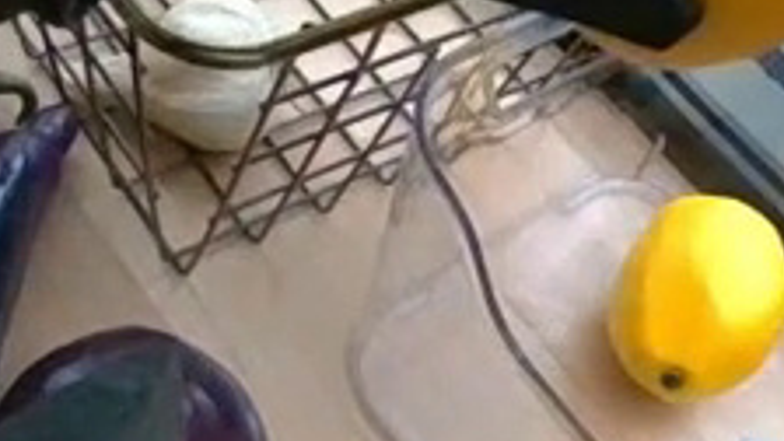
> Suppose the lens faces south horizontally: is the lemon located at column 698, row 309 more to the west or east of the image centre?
West
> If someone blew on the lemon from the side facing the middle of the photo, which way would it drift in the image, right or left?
Right
